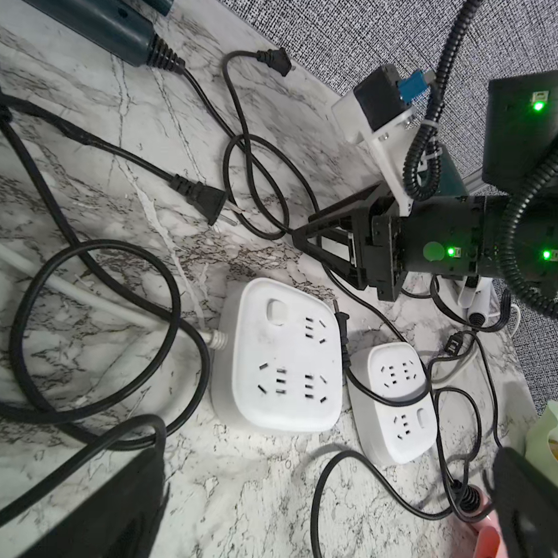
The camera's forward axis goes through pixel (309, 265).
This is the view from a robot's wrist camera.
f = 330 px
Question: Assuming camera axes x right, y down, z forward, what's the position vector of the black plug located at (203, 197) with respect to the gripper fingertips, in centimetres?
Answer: (-8.6, -10.3, 15.0)

